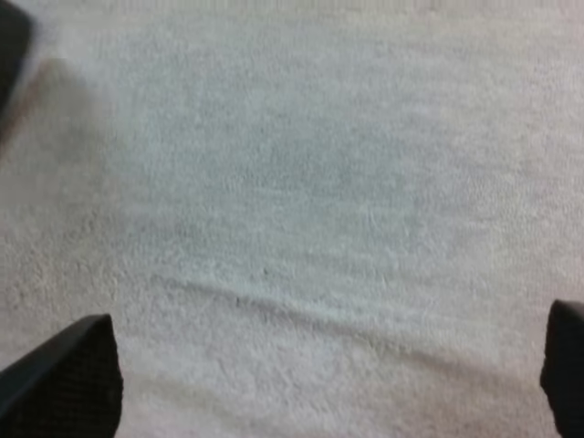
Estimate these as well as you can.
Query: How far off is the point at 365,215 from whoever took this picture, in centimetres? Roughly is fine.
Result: 38 cm, roughly.
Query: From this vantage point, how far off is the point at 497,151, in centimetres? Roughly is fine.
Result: 38 cm or so.
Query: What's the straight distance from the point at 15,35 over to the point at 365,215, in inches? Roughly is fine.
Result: Estimated: 14 in.
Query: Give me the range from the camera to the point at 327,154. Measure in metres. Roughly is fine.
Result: It's about 0.41 m away.
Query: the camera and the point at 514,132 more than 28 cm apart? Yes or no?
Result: Yes.
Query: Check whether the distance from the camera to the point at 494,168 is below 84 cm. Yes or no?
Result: Yes.
